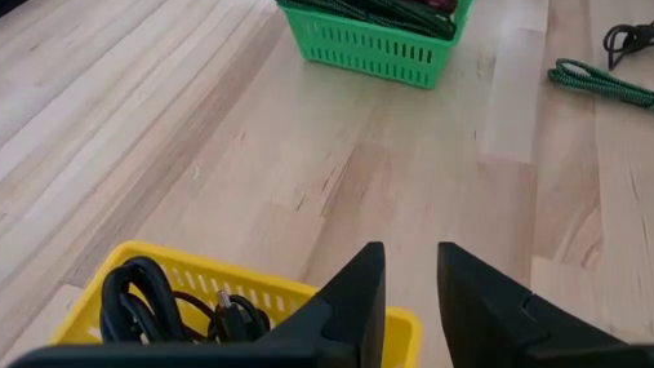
So in this shot, is the yellow basket @ column 199, row 275 right or left of the green basket @ column 400, row 56?
=> left
In this wrist-camera image, is the yellow basket @ column 199, row 275 closer to the camera than the green basket @ column 400, row 56 or farther from it?
=> closer
Moving the yellow basket @ column 199, row 275 toward the green basket @ column 400, row 56: up or down, as seen in the picture?
=> up
